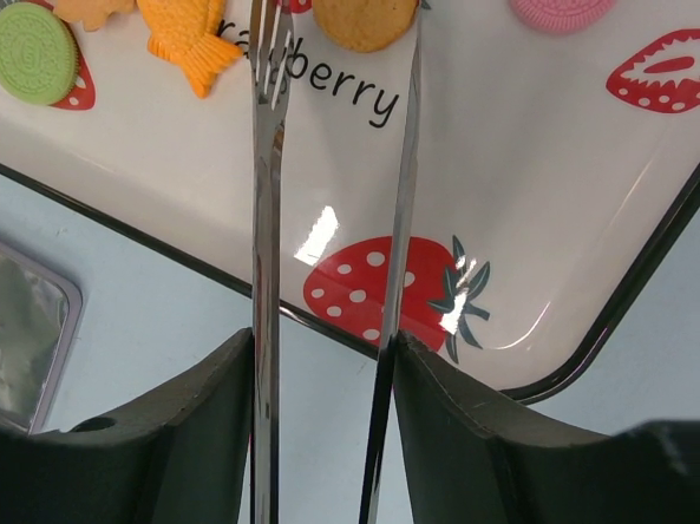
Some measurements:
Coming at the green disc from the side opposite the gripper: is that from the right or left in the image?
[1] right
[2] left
2
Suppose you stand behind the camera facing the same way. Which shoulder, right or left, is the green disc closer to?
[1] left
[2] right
1
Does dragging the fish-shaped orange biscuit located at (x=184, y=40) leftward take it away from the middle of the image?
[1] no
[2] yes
2
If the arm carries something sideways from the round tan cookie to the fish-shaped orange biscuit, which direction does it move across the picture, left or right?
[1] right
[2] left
2
